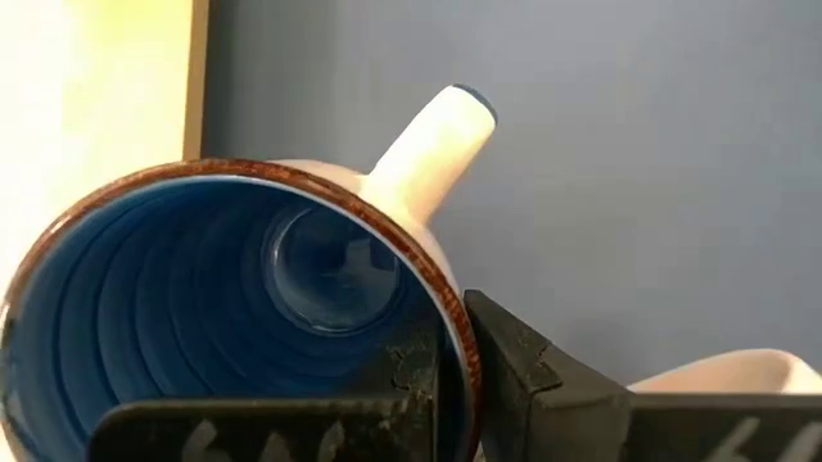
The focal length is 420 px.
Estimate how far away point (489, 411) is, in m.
0.076
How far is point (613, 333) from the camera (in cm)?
19.0
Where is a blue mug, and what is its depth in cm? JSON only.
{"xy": [221, 281], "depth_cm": 12.1}
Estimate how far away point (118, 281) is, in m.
0.098
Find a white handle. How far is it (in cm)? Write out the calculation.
Pixel: (427, 159)
Endpoints: (402, 132), (460, 175)
Span in the image = √((460 - 402)² + (175 - 132)²) = 72 px
True span ≈ 1.7 cm
Depth = focal length × true span / span in the image = 420 × 1.7 / 72 = 9.9 cm
